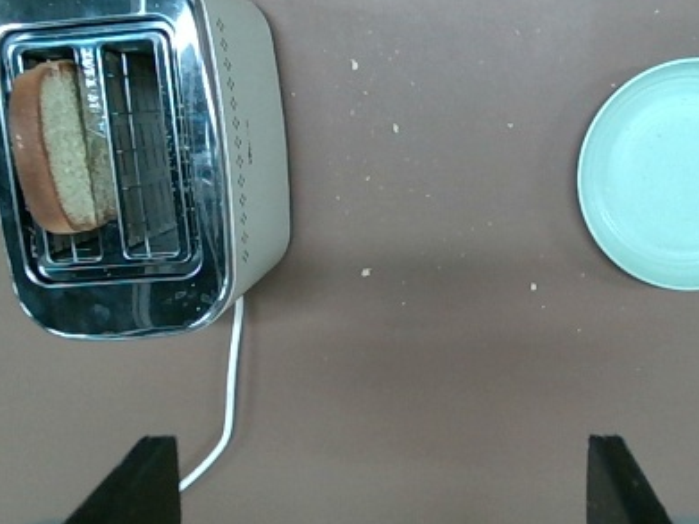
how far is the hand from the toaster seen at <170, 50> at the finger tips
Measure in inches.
About 13.3 inches.

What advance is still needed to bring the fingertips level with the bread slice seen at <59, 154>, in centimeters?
About 24.5 centimeters.

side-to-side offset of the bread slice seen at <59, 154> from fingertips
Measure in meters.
Left: 0.207 meters.

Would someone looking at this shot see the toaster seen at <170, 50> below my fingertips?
No.

